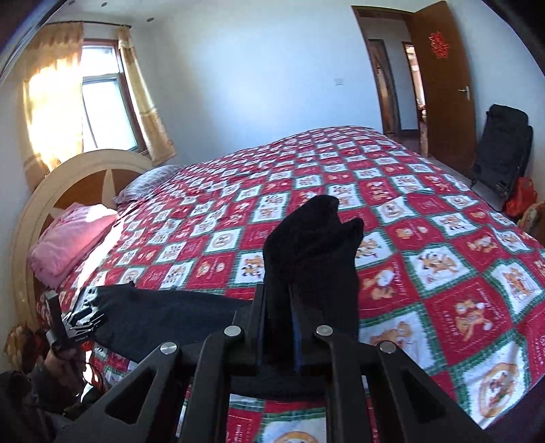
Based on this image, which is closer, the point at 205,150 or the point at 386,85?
the point at 205,150

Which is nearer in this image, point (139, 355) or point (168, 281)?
point (139, 355)

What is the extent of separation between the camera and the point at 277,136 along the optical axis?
2272 millimetres

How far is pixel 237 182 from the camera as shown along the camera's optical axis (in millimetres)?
817

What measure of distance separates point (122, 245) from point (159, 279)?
39.6cm

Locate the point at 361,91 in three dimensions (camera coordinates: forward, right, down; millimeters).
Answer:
(1836, 998, -1646)

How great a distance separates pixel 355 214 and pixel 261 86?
2.244m

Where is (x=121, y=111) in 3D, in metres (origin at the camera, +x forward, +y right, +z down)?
(1.468, -1.610, -1.289)

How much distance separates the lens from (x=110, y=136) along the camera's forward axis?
1.403m

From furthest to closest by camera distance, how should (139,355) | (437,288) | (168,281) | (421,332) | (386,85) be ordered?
1. (386,85)
2. (168,281)
3. (139,355)
4. (437,288)
5. (421,332)

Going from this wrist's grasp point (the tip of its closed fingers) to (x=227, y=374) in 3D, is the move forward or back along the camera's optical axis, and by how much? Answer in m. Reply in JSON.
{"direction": "back", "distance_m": 0.072}

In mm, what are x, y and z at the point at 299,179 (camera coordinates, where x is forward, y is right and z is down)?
(665, 82, -179)

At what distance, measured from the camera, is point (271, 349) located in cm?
10.6

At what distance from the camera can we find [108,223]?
0.898m

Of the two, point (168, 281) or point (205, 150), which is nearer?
point (168, 281)

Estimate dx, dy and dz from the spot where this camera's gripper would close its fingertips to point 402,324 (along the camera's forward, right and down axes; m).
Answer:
(0.053, 0.139, 0.062)

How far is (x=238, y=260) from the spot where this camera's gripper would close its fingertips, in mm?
285

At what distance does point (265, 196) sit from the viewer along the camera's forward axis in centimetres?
61.7

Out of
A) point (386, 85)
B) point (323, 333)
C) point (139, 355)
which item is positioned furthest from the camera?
point (386, 85)

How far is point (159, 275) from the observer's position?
1.449ft

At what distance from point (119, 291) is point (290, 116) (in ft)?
7.719

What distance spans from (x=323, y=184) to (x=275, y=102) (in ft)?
6.500

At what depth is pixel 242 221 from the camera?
0.547 m

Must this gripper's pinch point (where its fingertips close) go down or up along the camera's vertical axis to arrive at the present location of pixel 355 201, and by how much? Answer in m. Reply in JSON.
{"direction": "up", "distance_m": 0.117}

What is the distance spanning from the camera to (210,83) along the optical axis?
1.919 meters

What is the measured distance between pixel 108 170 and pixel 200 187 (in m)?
1.080

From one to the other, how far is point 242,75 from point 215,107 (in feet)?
1.664
